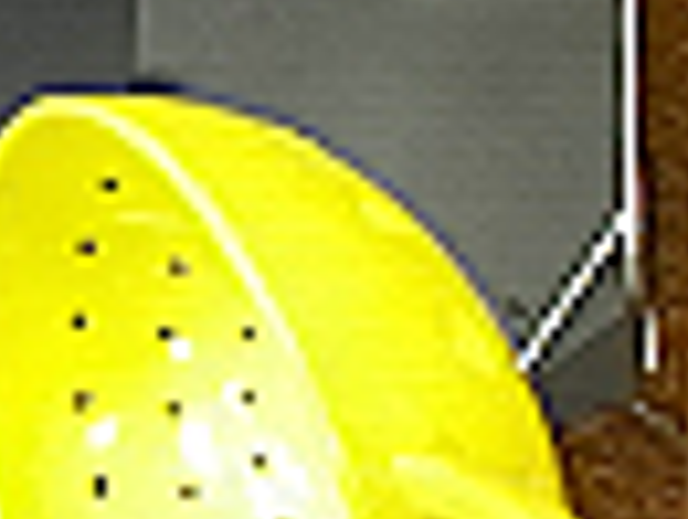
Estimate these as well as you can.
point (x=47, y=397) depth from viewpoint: 0.20 meters
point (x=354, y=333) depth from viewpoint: 0.13 meters
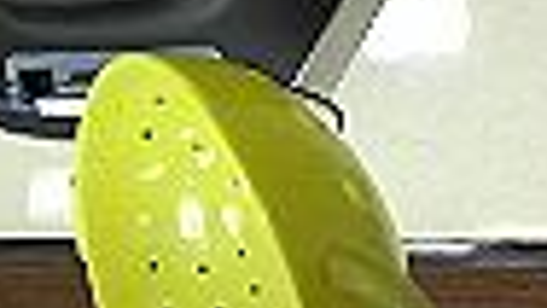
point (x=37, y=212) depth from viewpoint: 1.01 meters
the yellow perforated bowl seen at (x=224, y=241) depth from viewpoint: 0.22 meters
